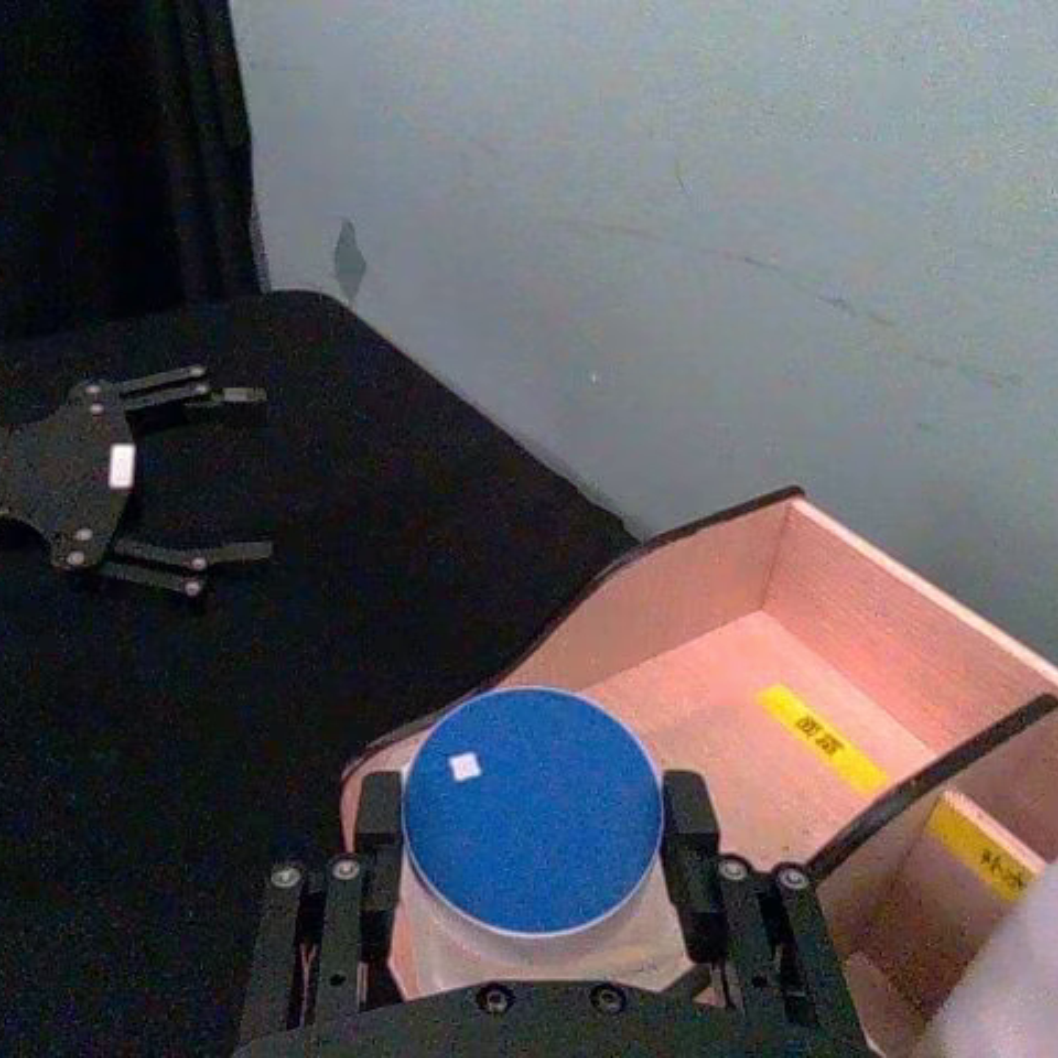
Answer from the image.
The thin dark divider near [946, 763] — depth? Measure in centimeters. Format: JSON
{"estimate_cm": 22.9}
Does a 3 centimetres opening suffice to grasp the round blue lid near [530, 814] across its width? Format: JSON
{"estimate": false}
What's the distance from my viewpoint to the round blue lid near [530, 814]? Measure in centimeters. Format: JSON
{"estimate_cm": 15.1}
